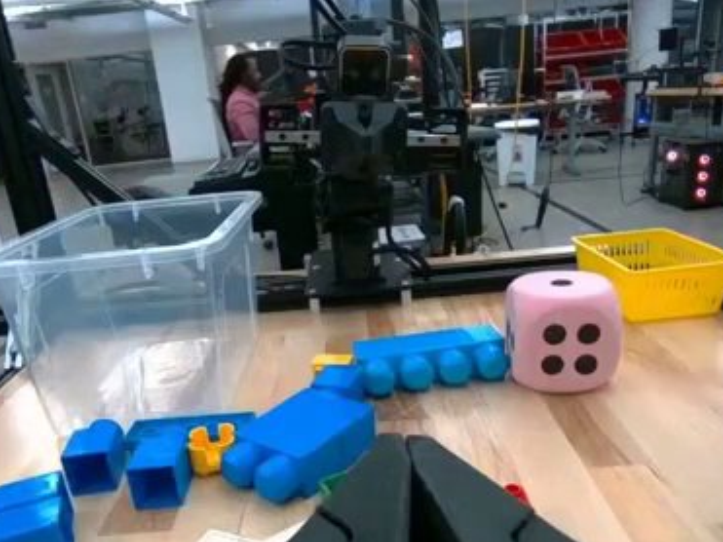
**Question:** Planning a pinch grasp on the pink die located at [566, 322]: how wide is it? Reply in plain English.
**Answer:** The pink die located at [566, 322] is approximately 8.5 cm in width.

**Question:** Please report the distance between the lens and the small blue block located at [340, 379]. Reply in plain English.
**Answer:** The small blue block located at [340, 379] sits 49.1 cm from the camera.

